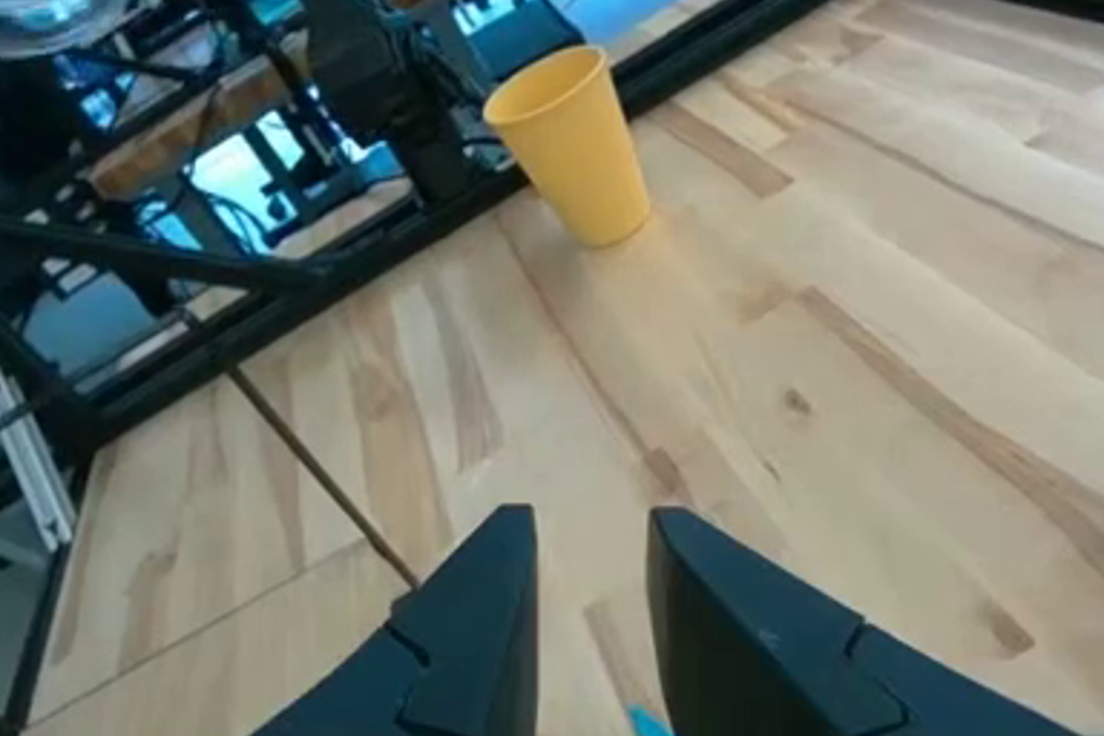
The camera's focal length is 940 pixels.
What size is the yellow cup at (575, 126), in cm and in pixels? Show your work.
Actual size ≈ 12.4 cm
Opposite edges: (530, 66), (646, 220)
Apparent size = √((646 - 530)² + (220 - 66)²) = 193 px
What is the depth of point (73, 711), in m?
0.475
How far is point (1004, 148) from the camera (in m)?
0.491
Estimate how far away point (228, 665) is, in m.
0.416
